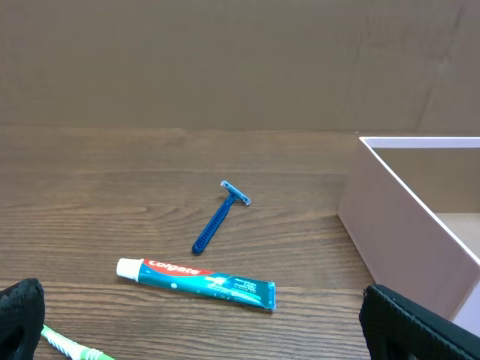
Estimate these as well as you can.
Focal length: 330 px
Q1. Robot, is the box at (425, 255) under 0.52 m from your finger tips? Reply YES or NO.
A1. YES

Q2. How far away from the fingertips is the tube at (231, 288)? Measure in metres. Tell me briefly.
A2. 0.198 m in a straight line.

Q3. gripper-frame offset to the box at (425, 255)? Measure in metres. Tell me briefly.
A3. Go 0.160 m right, 0.079 m down and 0.116 m forward.

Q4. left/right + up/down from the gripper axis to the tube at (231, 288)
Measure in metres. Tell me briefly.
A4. Shift 0.023 m right and 0.136 m down.

